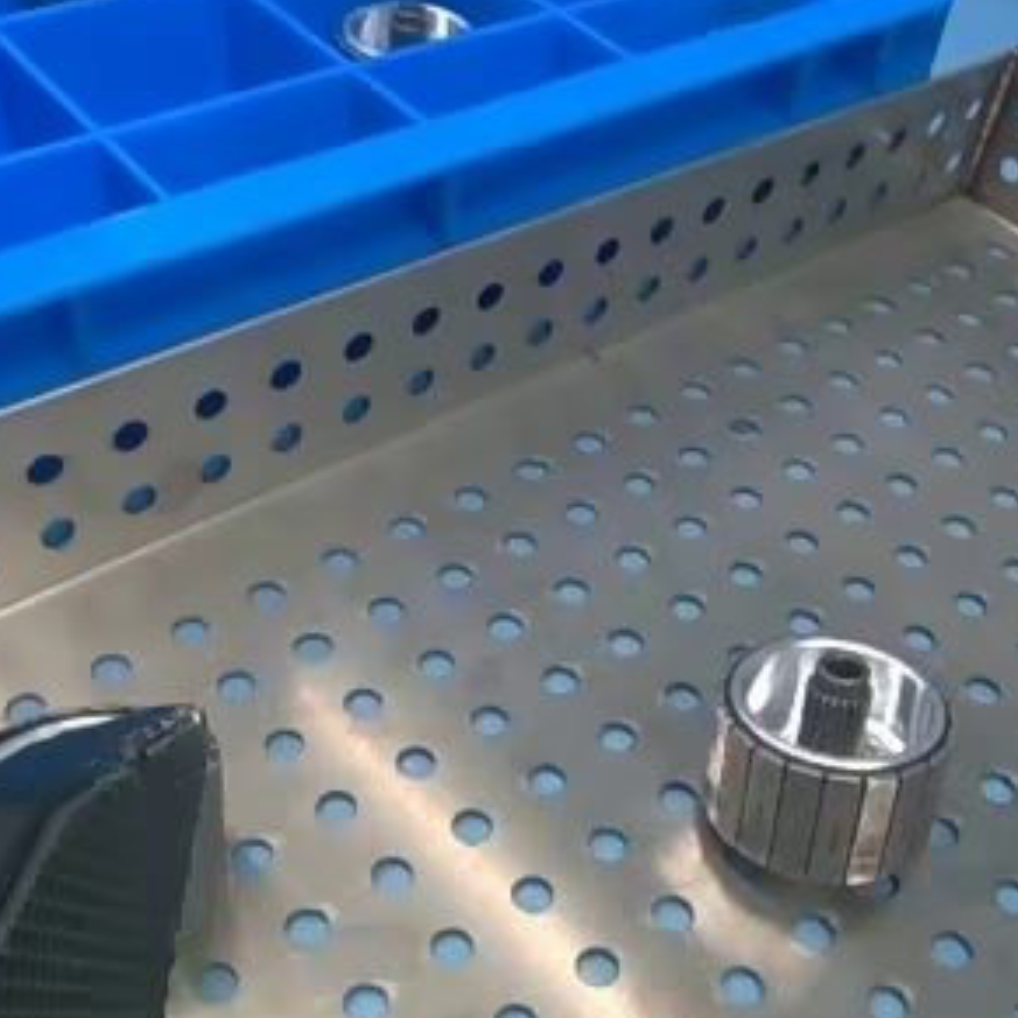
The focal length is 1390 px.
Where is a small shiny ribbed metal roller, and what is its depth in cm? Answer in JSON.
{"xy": [830, 743], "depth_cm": 21.4}
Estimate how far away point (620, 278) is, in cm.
30.8
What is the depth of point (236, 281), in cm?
25.1
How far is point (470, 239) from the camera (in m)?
0.286
